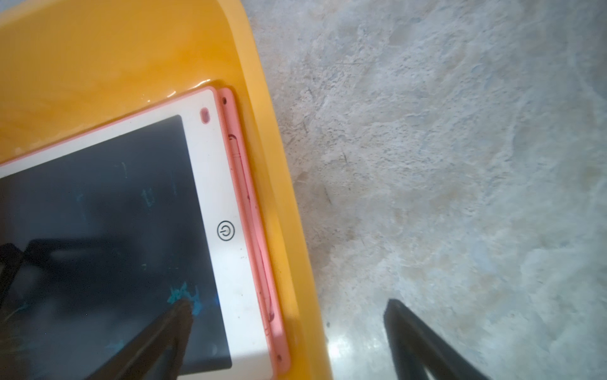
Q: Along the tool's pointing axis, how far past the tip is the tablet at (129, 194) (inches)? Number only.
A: 2.5
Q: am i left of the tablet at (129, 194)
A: No.
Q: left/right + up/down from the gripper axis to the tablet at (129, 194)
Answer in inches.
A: 4.3 left and 0.9 up
